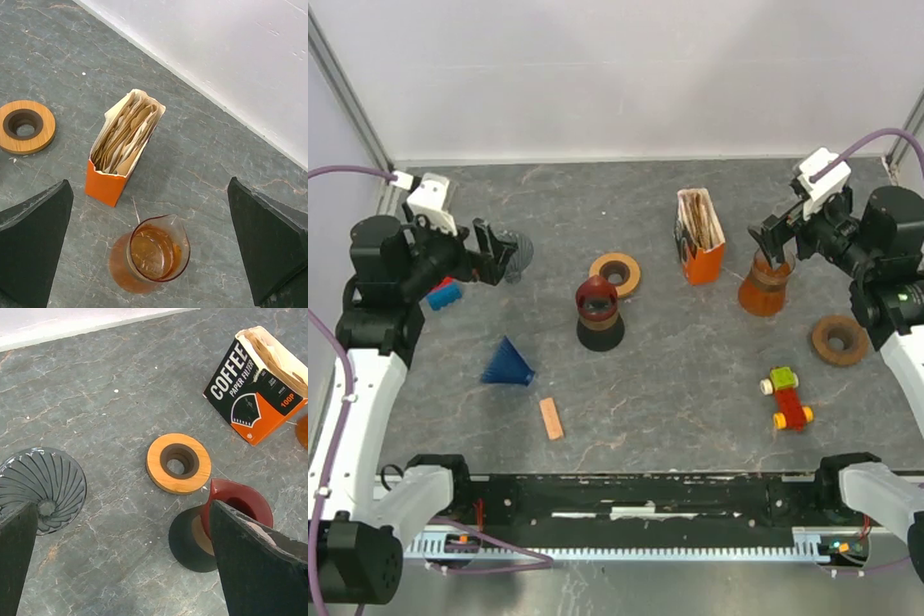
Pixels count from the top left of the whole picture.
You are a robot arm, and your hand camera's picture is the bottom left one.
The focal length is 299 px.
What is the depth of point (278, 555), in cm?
8.1
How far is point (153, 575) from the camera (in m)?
0.402
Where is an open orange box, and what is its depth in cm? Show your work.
Location: (261, 384)
Endpoints: (224, 356), (291, 417)
Size in pixels = √((291 - 224)² + (417 - 356)²) = 91 px
True size ≈ 13.6 cm
Depth = focal length × true size / size in pixels = 299 × 13.6 / 91 = 44.7 cm
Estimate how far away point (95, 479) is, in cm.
44.9
